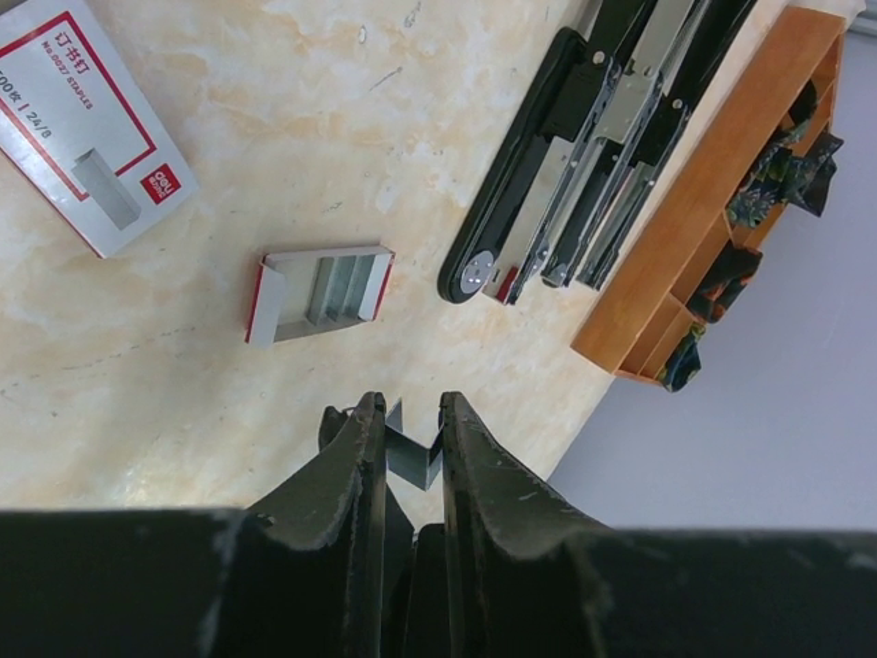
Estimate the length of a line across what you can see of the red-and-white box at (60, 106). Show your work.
Real span ≈ 3.8 cm
Opposite edges: (8, 155), (117, 55)
Apparent span = √((117 - 8)² + (155 - 55)²) = 148 px
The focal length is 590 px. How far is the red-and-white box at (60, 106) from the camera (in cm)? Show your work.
Depth = focal length × real span / apparent span = 590 × 3.8 / 148 = 15.1 cm
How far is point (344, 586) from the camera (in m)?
0.055
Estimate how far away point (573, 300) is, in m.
0.512
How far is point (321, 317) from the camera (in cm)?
28.2
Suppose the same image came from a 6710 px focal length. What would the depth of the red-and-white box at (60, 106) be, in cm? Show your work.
Depth = focal length × real span / apparent span = 6710 × 3.8 / 148 = 172.3 cm
